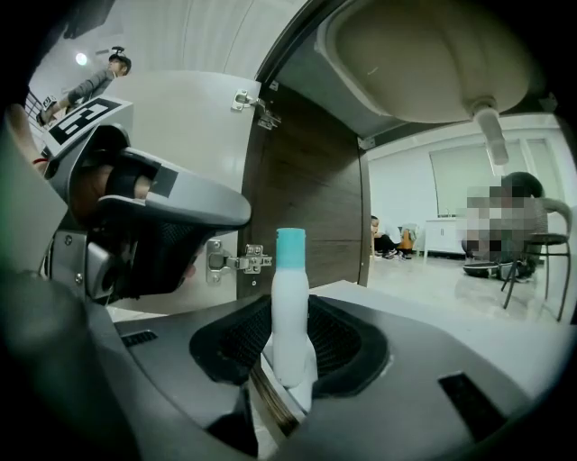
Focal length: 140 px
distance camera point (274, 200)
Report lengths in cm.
25.5 cm
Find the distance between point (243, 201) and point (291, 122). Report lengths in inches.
11.4 in
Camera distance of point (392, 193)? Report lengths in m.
3.046 m
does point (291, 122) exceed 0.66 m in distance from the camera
no
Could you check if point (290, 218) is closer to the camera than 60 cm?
yes
